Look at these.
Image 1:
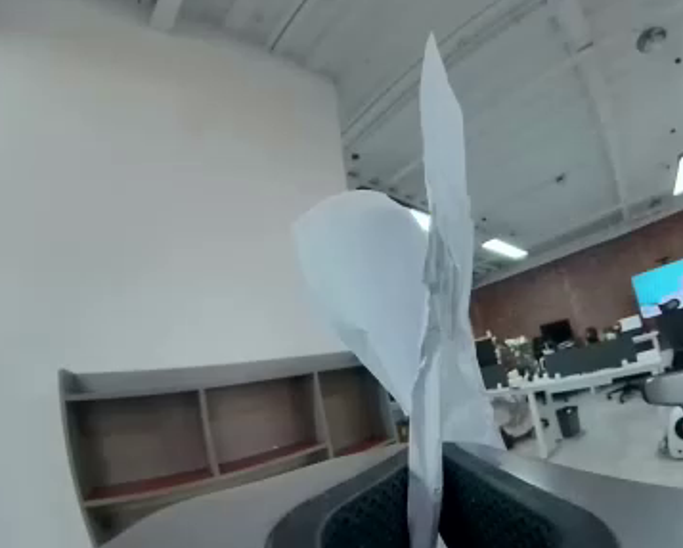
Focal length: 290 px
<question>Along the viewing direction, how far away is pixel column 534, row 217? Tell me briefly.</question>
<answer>Roughly 3.52 meters.</answer>
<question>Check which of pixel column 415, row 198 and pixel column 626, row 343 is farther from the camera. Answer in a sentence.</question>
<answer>Pixel column 415, row 198 is further.</answer>
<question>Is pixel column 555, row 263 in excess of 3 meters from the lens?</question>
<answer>yep</answer>
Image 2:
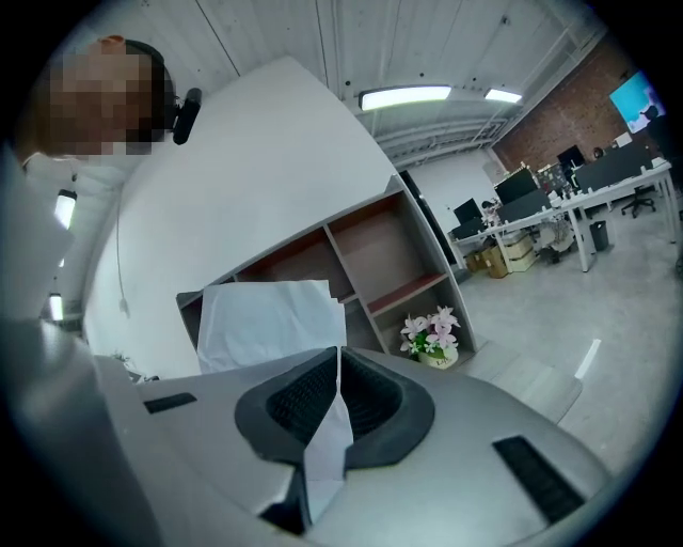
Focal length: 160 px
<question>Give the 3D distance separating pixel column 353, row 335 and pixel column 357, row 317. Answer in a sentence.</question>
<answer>They're about 0.07 meters apart.</answer>
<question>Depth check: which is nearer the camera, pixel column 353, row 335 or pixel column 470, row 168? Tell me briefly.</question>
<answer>Looks like pixel column 353, row 335.</answer>
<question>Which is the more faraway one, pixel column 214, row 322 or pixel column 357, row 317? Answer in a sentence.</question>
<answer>Pixel column 357, row 317 sits farther back.</answer>
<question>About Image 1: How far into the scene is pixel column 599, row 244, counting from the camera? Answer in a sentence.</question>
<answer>That's 3.61 meters.</answer>
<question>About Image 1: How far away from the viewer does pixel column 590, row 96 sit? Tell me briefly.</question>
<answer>Looks like 1.59 meters.</answer>
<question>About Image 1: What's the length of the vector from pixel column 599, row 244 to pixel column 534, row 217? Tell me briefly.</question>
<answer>Approximately 1.55 meters.</answer>
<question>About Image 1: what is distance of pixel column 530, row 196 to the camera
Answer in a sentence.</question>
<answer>I'd estimate 3.02 meters.</answer>
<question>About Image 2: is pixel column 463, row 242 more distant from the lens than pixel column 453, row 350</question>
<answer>yep</answer>
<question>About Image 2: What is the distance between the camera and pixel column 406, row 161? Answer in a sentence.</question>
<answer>That's 2.94 meters.</answer>
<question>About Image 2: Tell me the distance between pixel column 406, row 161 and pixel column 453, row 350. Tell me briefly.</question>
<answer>Straight line: 3.80 meters.</answer>
